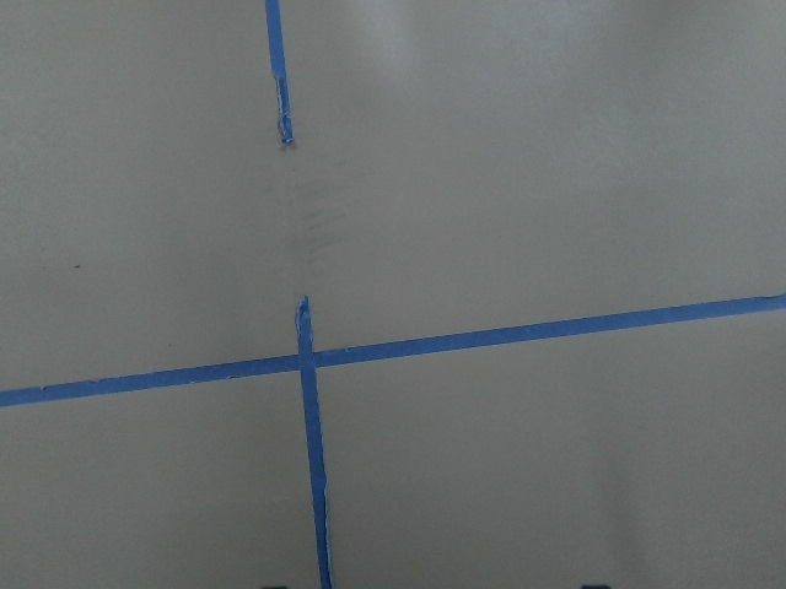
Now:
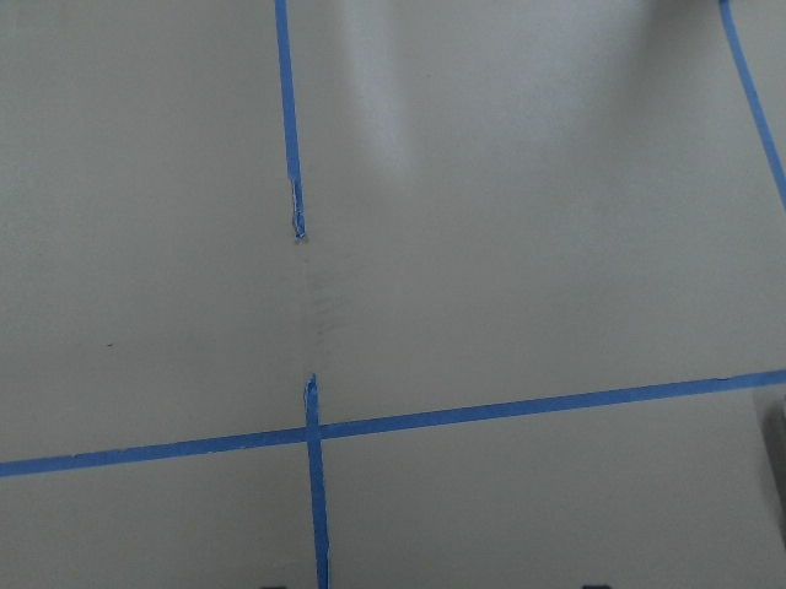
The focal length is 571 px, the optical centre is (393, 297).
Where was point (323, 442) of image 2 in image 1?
[318, 370]
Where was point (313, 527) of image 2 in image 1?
[308, 462]
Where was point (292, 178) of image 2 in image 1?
[278, 76]
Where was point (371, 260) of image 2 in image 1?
[369, 168]
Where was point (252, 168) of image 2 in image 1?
[231, 65]
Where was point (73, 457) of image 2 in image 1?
[42, 389]
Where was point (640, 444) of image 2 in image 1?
[674, 370]
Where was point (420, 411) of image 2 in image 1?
[426, 336]
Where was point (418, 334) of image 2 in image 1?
[423, 250]
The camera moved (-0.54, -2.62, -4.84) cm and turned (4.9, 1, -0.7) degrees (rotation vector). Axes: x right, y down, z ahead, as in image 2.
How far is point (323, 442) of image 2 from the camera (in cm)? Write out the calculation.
Same point in image 1: (318, 370)
Lens distortion: small
Without the rotation = (318, 370) rotated by (-4.9, -1, 0.7) degrees = (305, 420)
Disparity in y = 420 - 442 = -22 px
Pixels from centre = 420 - 297 = 123 px
Depth = (focal length × move down - pixels from centre × move ahead) / disparity = (571 × (-2.62) - 123 × (-4.84)) / (-22) = (-1496.02 - (-595.32)) / (-22) = -900.7 / (-22) = 40.9 cm
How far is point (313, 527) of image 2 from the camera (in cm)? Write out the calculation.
Same point in image 1: (308, 462)
Lens distortion: small
Without the rotation = (308, 462) rotated by (-4.9, -1, 0.7) degrees = (293, 516)
Disparity in x = 293 - 313 = -20 px
Pixels from centre = 293 - 393 = -100 px
Depth = (focal length × move right - pixels from centre × move ahead) / disparity = (571 × (-0.54) - (-100) × (-4.84)) / (-20) = (-308.34 - 484) / (-20) = -792.34 / (-20) = 39.6 cm
